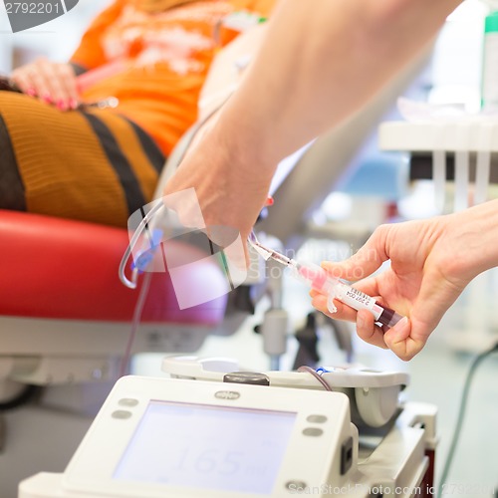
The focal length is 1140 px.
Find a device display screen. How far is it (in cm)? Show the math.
Position in the image: (208, 447)
Opposite edges: (126, 449), (286, 445)
Size in pixels = sqrt((286 - 126)^2 + (449 - 445)^2) = 160 px
Physical size ≈ 11.9 cm
Distance from the camera = focal length * physical size / size in pixels = 1140 * 11.9 / 160 = 84.8 cm
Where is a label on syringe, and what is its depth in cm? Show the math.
Position in the image: (358, 300)
Opposite edges: (337, 289), (381, 313)
Size in pixels = sqrt((381 - 337)^2 + (313 - 289)^2) = 50 px
Physical size ≈ 4.2 cm
Distance from the camera = focal length * physical size / size in pixels = 1140 * 4.2 / 50 = 95.8 cm
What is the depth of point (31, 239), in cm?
114.0
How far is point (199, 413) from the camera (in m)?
0.88
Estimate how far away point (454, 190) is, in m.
1.11
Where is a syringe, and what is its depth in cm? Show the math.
Position in the image: (331, 286)
Opposite edges: (249, 240), (396, 322)
Size in pixels = sqrt((396 - 249)^2 + (322 - 240)^2) = 168 px
Physical size ≈ 13.9 cm
Distance from the camera = focal length * physical size / size in pixels = 1140 * 13.9 / 168 = 94.3 cm
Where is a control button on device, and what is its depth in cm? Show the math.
Position in the image: (247, 377)
Opposite edges: (223, 376), (269, 379)
Size in pixels = sqrt((269 - 223)^2 + (379 - 376)^2) = 46 px
Physical size ≈ 3.8 cm
Distance from the camera = focal length * physical size / size in pixels = 1140 * 3.8 / 46 = 94.2 cm
